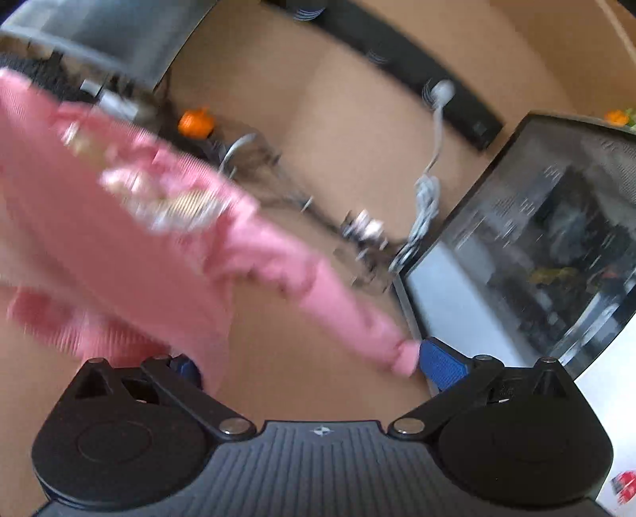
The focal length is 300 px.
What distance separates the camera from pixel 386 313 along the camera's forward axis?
0.452m

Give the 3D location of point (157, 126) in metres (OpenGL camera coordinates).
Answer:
(-0.275, 0.239, -0.397)

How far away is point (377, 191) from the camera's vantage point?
20.31 inches

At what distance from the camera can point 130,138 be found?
0.933 ft

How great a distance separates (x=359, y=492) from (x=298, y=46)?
541 millimetres

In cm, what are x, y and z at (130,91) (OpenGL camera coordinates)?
(-36.0, 33.6, -39.5)

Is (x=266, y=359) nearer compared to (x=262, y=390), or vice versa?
(x=262, y=390)

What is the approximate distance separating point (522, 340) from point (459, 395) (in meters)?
0.288

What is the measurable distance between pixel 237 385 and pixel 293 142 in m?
0.410

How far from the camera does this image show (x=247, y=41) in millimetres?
384

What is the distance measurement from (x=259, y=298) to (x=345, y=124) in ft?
1.099

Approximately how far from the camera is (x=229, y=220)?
0.310 metres

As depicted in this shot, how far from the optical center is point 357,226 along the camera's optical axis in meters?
0.522

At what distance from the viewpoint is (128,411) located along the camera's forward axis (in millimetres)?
52

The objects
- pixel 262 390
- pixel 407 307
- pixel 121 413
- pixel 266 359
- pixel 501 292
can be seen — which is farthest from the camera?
pixel 407 307

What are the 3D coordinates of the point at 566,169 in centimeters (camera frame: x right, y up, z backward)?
(32.3, 13.2, -27.4)

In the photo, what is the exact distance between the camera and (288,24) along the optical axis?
1.207 feet

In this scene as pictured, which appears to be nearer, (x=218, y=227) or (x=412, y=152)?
(x=218, y=227)

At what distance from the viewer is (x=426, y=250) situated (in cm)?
47.1

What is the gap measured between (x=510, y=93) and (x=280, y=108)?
435 millimetres

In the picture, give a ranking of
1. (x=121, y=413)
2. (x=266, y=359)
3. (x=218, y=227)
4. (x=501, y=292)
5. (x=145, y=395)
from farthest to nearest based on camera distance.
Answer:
(x=501, y=292)
(x=218, y=227)
(x=266, y=359)
(x=145, y=395)
(x=121, y=413)

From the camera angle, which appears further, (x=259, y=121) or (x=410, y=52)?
(x=259, y=121)

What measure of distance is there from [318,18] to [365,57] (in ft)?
0.344
